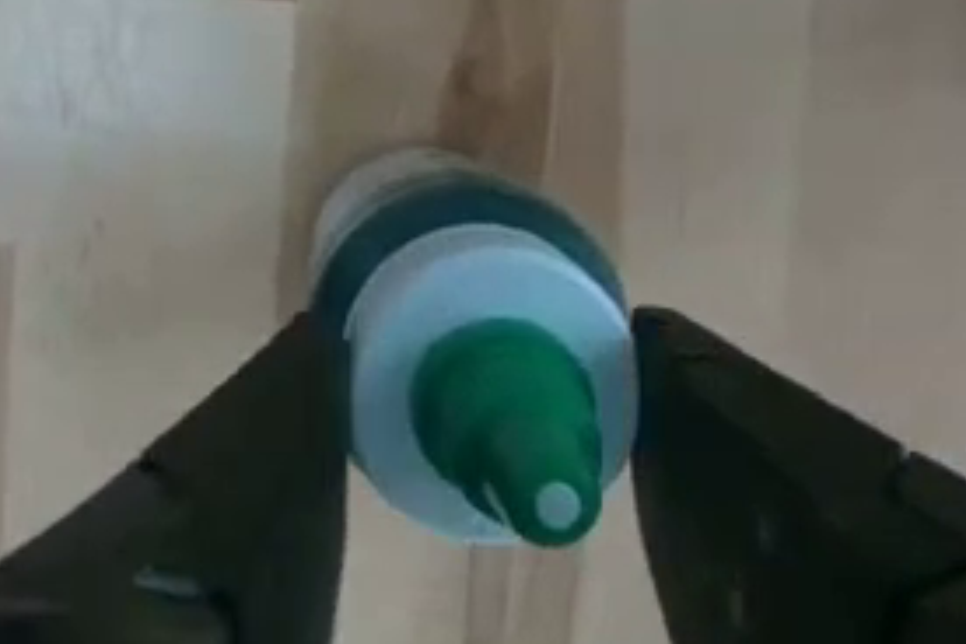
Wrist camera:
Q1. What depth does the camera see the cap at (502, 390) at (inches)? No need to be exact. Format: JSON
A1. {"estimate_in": 4}

